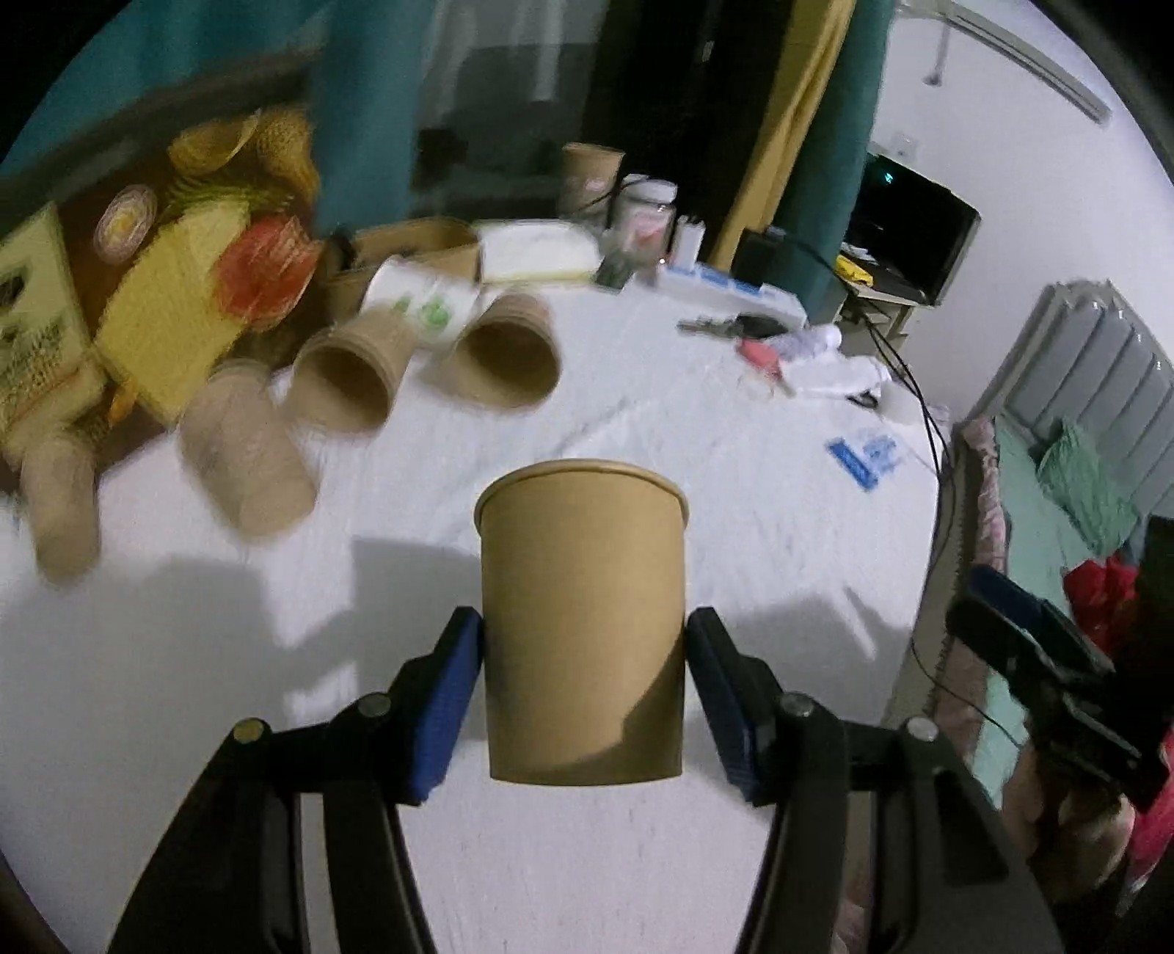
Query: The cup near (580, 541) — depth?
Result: It's about 11.1 cm away.
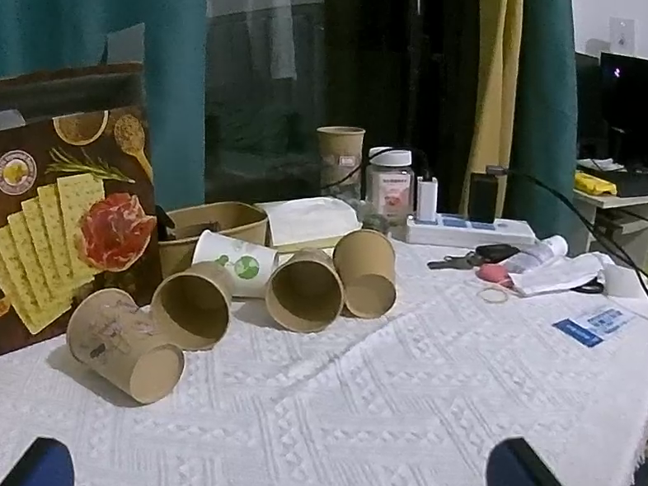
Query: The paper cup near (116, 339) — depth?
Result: It's about 38.3 cm away.
